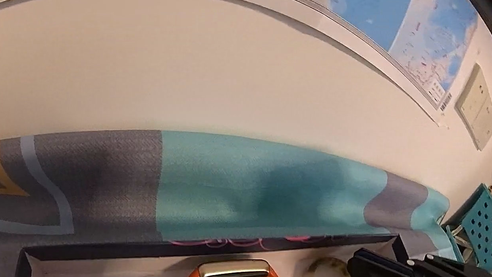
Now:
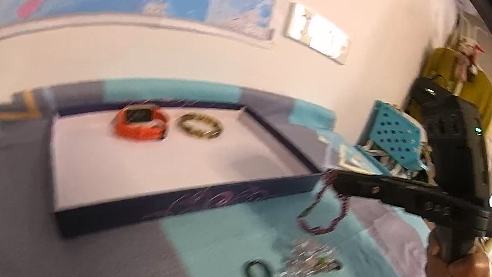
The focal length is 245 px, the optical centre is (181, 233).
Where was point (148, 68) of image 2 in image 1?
[265, 118]
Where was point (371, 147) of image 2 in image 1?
[458, 233]
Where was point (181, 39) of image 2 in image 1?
[343, 73]
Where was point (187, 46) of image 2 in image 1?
[347, 89]
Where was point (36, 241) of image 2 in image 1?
out of view
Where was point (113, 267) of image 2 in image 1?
out of view
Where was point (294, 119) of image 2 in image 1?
[416, 213]
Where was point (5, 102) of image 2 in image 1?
out of view
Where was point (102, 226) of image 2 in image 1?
out of view
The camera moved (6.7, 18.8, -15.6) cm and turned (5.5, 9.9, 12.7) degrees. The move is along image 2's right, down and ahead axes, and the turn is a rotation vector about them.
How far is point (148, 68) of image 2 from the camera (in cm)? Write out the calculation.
In image 1: (265, 118)
Lens distortion: too large to triangulate
Estimated depth ≈ 32.5 cm
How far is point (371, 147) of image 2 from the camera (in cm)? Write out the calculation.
In image 1: (458, 233)
Lens distortion: too large to triangulate
Estimated depth ≈ 70.1 cm
